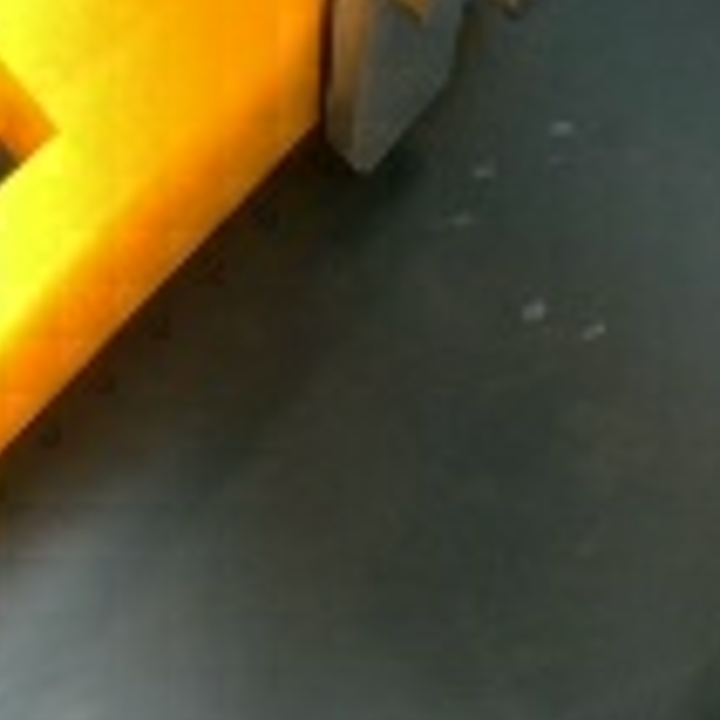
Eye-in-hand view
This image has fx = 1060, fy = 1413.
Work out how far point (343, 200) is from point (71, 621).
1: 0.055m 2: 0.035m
1
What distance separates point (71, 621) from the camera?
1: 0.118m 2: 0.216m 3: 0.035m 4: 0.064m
1
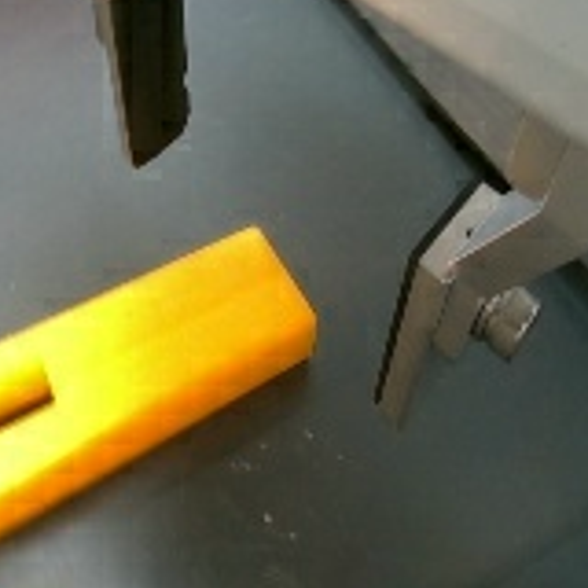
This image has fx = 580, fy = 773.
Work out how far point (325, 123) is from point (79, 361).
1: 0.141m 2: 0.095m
1
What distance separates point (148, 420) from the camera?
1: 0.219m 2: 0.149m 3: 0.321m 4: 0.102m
2
